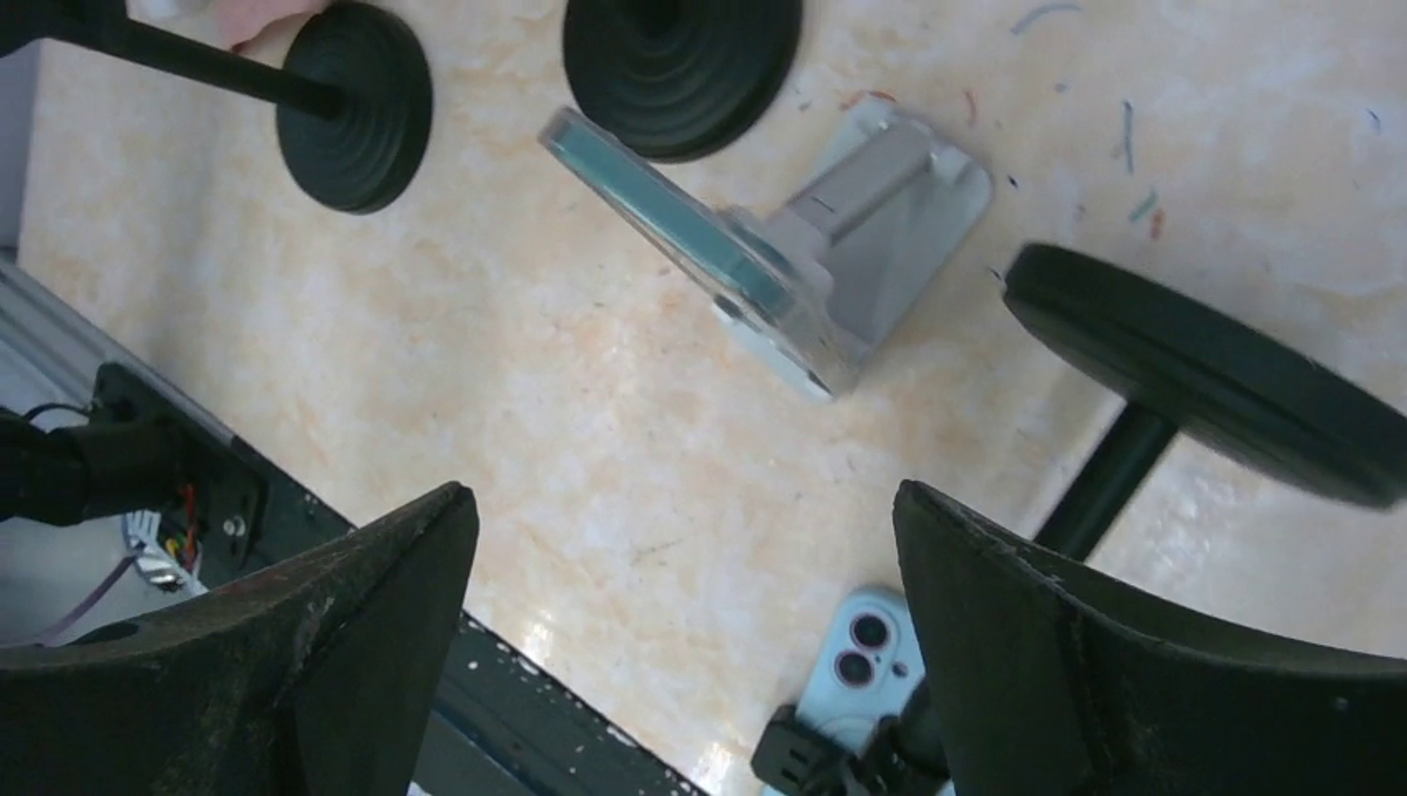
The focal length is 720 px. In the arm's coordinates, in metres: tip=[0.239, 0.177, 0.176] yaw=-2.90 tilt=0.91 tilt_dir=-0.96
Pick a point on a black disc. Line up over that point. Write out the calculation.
Black disc: pixel (676, 65)
Where the gripper would land: (859, 439)
Offset right in the image ≈ -0.073 m
Offset up in the image ≈ 0.157 m
Image right, in the arm's axes = (cos(yaw), sin(yaw)) = (cos(-2.90), sin(-2.90)) = (-0.971, -0.239)
Image up, in the arm's axes = (-sin(yaw), cos(yaw)) = (0.239, -0.971)
Move = offset right × image right + offset up × image up = -0.073 × (-0.971, -0.239) + 0.157 × (0.239, -0.971) = (0.108, -0.135) m
New position = tip + move = (0.239, 0.177) + (0.108, -0.135) = (0.347, 0.042) m
Length of the move = √(0.108² + (-0.135)²) = 0.173 m
Lined up to begin with (within 0.02 m)? 0.173 ≥ 0.02, so no
